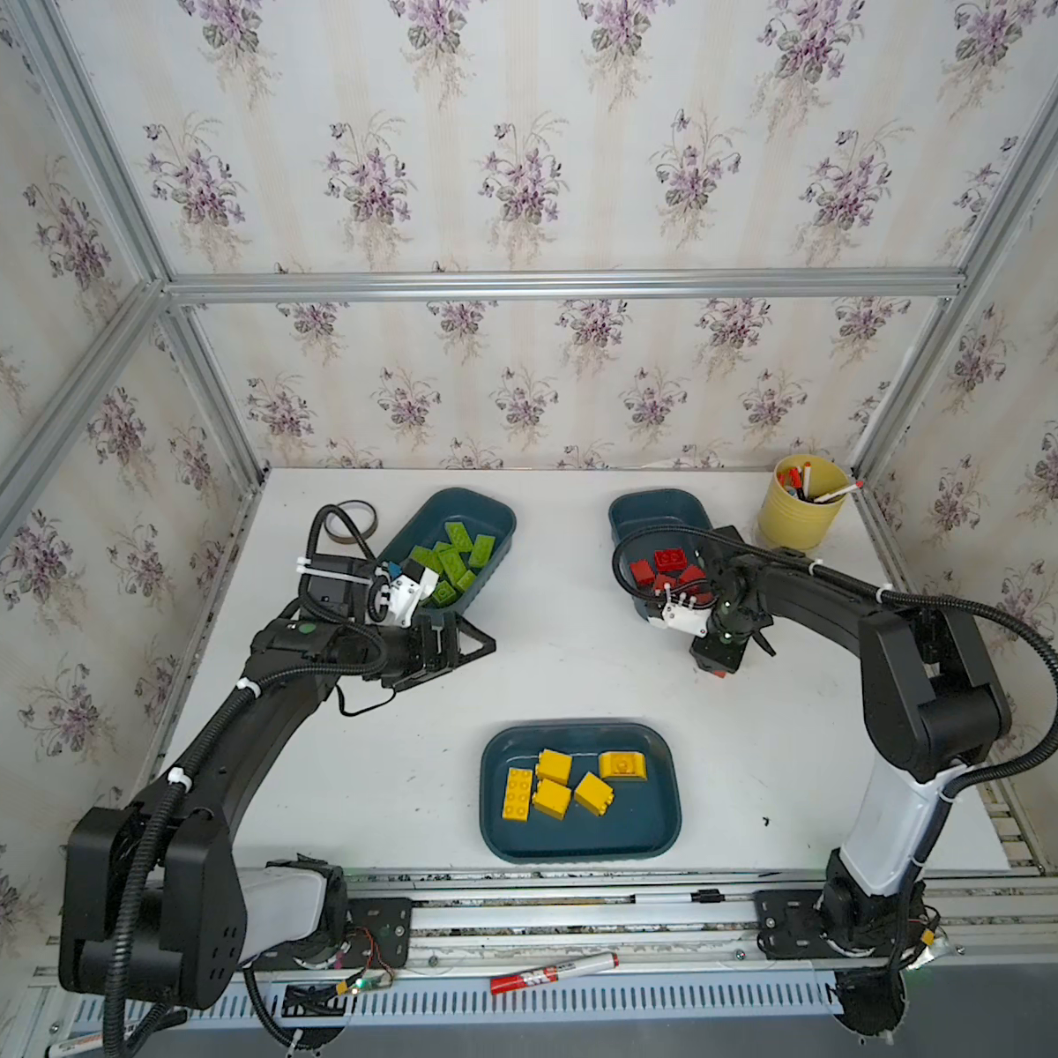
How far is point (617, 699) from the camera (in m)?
0.943
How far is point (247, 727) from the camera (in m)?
0.495
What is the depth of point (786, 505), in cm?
101.2
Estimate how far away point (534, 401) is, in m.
1.176
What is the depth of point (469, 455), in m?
1.255
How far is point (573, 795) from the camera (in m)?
0.829
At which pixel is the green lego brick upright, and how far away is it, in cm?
(479, 554), 109.5 cm
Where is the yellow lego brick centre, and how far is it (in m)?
(554, 763), 0.851 m
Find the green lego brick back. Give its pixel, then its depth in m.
(457, 532), 1.122 m
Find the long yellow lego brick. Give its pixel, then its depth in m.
(518, 784), 0.847 m
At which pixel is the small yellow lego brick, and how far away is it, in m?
(552, 798), 0.822 m
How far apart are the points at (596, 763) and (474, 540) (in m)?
0.429
